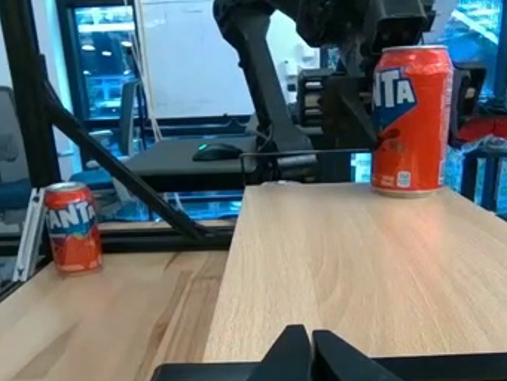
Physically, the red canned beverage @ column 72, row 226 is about five inches in length.
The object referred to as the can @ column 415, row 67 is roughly five inches long.
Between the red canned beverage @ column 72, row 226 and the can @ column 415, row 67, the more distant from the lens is the red canned beverage.
